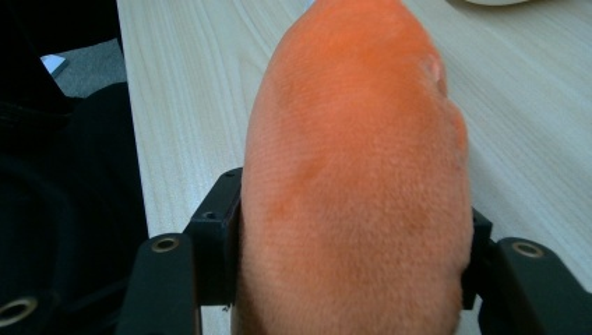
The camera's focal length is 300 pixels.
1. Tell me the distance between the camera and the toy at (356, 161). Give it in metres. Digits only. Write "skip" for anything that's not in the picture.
0.063
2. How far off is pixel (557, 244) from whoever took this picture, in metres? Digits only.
0.100
